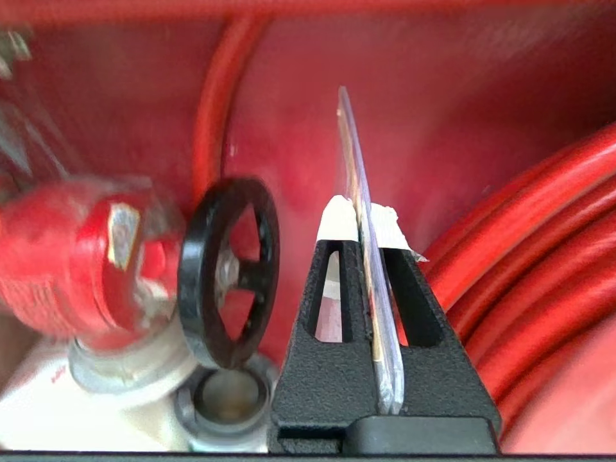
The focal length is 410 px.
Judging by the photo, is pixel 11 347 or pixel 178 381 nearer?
pixel 178 381

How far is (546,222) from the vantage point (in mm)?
190

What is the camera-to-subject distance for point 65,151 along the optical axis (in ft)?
1.109

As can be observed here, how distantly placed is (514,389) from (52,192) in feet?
0.903

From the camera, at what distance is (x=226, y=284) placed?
25.5cm

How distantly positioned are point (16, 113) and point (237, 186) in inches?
8.67

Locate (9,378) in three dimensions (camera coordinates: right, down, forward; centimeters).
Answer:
(-28.9, 14.3, 40.9)

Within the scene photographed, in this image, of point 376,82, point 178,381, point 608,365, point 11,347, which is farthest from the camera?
point 11,347

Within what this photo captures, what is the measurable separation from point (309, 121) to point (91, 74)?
0.154 meters

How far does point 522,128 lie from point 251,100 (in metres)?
0.168

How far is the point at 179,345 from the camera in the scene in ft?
1.042

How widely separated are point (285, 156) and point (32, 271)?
16.6 centimetres

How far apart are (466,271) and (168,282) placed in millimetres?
171

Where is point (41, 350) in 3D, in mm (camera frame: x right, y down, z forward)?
(-250, 112, 396)

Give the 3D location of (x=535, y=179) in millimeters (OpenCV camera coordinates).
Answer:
(106, -24, 188)

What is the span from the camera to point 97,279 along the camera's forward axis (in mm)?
231

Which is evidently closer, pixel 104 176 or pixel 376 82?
pixel 376 82

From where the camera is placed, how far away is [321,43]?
24.0 cm

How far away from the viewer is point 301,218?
0.320 meters

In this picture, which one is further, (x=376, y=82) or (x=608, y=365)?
(x=376, y=82)

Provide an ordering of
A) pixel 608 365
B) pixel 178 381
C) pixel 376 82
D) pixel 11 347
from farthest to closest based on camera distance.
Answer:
pixel 11 347
pixel 178 381
pixel 376 82
pixel 608 365

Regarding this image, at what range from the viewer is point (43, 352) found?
1.290 ft

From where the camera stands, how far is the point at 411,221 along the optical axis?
295 millimetres
